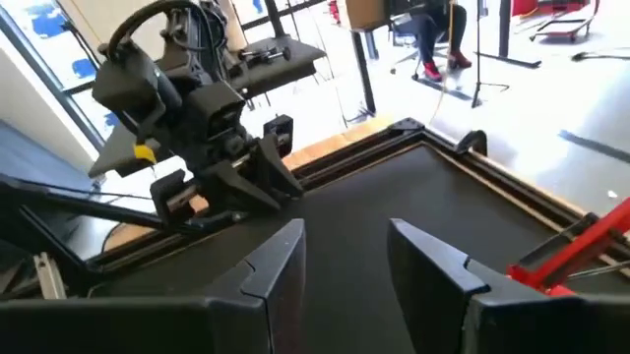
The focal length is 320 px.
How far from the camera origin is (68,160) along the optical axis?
2997 millimetres

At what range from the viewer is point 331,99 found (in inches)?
121.36

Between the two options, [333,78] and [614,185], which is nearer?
[614,185]

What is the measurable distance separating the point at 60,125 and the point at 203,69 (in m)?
3.40

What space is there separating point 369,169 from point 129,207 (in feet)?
1.50

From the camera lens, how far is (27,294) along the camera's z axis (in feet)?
1.97

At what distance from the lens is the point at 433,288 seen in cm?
7.3

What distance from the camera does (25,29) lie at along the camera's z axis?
261.9 cm

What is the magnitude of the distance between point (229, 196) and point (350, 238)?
249mm

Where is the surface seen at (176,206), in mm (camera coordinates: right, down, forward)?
(-139, 28, 305)

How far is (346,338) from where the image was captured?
385 mm

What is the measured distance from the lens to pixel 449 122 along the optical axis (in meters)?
2.42

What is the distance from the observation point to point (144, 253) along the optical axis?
610 millimetres

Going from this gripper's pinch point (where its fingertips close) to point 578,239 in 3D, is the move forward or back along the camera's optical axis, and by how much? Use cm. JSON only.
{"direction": "forward", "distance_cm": 16.0}

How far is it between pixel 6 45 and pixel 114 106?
3400 mm

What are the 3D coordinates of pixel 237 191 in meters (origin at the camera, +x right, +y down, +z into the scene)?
(-0.082, 0.013, 0.313)

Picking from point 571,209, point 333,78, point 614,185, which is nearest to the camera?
point 571,209

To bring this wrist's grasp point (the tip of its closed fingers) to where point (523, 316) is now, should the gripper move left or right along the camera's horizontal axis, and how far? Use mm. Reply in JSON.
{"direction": "right", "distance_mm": 18}

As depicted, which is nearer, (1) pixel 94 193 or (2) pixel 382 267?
(2) pixel 382 267

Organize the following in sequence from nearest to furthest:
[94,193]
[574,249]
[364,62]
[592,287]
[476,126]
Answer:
[574,249] → [592,287] → [94,193] → [476,126] → [364,62]

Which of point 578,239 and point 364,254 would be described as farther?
point 364,254

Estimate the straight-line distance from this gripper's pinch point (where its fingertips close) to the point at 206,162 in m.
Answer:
0.25

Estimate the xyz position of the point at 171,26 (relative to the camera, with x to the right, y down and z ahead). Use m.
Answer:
(-0.172, -0.175, 0.363)

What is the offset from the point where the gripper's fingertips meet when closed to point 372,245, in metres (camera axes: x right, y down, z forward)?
(0.068, 0.084, 0.381)

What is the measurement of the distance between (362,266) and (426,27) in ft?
9.16

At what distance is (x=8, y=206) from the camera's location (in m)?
0.48

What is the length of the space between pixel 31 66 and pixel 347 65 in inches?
110.20
